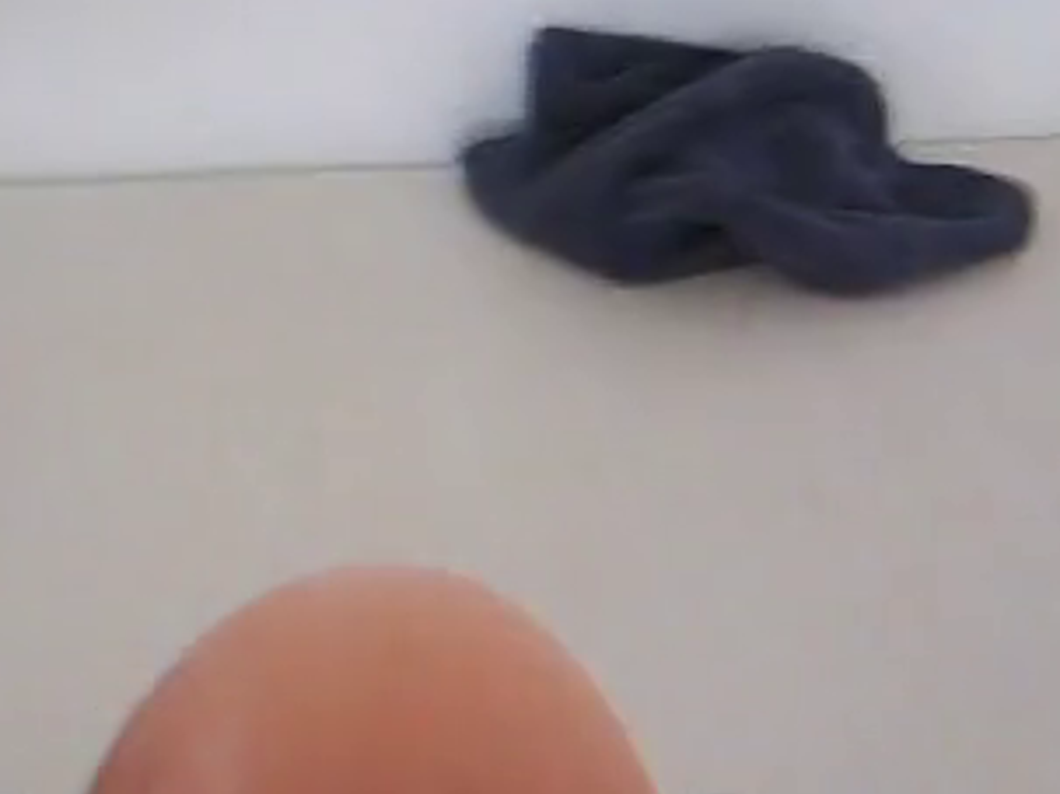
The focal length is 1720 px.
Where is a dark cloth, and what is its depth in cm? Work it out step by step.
Location: (669, 159)
Endpoints: (475, 145), (1022, 191)
Apparent size = √((1022 − 475)² + (191 − 145)²) = 549 px
Physical size ≈ 21.5 cm
Depth = focal length × physical size ÷ apparent size = 1720 × 21.5 ÷ 549 = 67.4 cm
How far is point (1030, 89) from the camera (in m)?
0.732
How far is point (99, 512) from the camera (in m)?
0.525
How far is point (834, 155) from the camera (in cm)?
65.3
